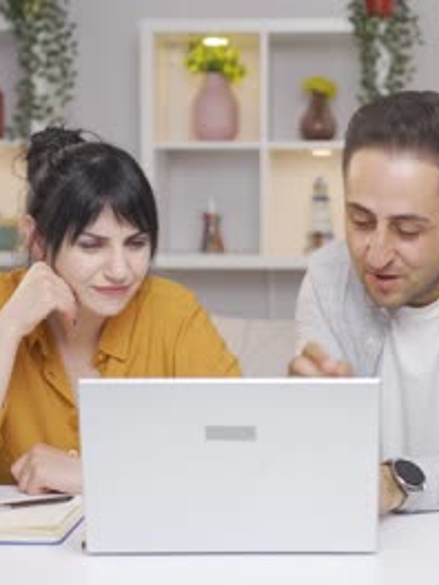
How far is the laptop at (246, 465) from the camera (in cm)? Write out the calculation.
Edge pixels: (81, 461), (378, 461)
Physical size: about 34.0 cm
Size in pixels = 378 - 81 = 297 px
Focal length: about 1070 px
Depth = focal length * physical size / size in pixels = 1070 * 34.0 / 297 = 122.5 cm
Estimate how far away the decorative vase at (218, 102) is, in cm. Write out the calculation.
Edge pixels: (215, 72), (215, 141)
Physical size: about 23.8 cm
Size in pixels = 141 - 72 = 69 px
Depth = focal length * physical size / size in pixels = 1070 * 23.8 / 69 = 369.1 cm
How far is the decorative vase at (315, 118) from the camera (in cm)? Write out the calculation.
Edge pixels: (317, 91), (317, 140)
Physical size: about 16.9 cm
Size in pixels = 140 - 91 = 49 px
Depth = focal length * physical size / size in pixels = 1070 * 16.9 / 49 = 369.0 cm
